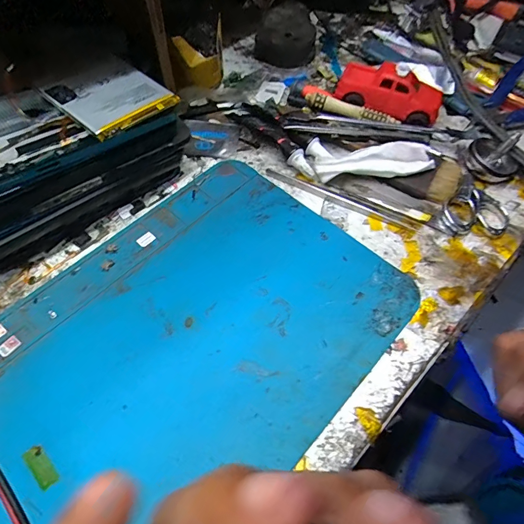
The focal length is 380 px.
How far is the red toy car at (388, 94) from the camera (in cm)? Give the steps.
Endpoints: (343, 72), (440, 107)
Actual size ~ 9.5 cm
Size in the image = sqrt((440 - 343)**2 + (107 - 72)**2) = 103 px
Depth = focal length * actual size / size in the image = 380 * 9.5 / 103 = 35.0 cm
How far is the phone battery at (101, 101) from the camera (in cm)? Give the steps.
Endpoints: (40, 89), (179, 101)
Actual size ~ 9.3 cm
Size in the image = sqrt((179 - 40)**2 + (101 - 89)**2) = 140 px
Depth = focal length * actual size / size in the image = 380 * 9.3 / 140 = 25.2 cm
